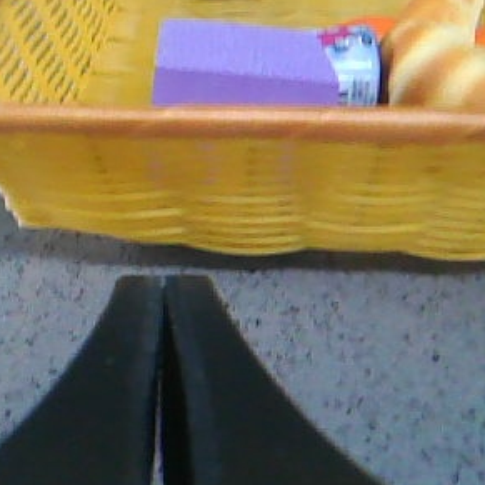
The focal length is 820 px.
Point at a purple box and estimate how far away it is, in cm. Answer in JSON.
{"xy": [210, 62], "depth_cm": 28.2}
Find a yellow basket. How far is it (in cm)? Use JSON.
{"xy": [29, 80], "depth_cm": 33.8}
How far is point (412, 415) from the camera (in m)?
0.23
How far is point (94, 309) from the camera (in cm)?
27.4
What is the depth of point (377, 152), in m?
0.24
